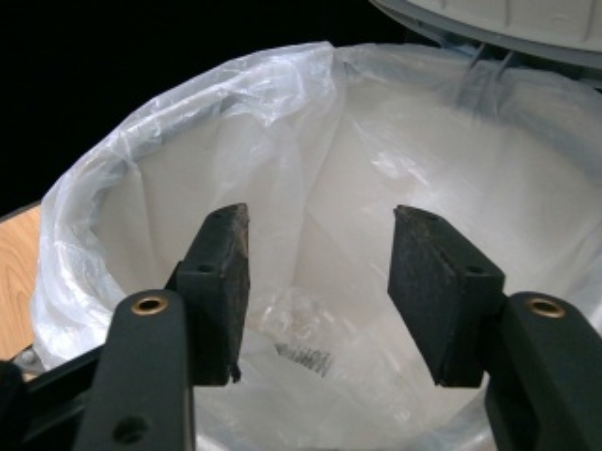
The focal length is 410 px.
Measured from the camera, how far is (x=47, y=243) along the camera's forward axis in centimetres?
13.2

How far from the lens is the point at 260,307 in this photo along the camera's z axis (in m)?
0.317

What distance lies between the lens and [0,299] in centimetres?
41.4

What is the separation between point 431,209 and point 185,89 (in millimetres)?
156

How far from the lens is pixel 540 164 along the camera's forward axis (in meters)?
0.193

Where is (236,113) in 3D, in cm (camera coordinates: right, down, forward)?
(-3.4, -5.8, 21.0)

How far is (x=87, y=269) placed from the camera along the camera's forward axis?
0.401ft

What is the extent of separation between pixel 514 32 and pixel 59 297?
206mm

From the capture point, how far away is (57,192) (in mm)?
148

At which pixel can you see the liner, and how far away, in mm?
(341, 170), 266 mm

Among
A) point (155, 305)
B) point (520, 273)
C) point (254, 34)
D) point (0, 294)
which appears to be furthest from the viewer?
point (254, 34)

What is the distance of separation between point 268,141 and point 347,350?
0.182 metres

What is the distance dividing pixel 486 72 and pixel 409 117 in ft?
0.156

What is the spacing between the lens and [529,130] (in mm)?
192

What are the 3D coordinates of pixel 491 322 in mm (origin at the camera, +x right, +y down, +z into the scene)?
(36, 18, 79)

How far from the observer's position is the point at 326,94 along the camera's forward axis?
227 mm

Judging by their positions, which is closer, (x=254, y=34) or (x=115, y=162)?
(x=115, y=162)

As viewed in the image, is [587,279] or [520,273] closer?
[587,279]
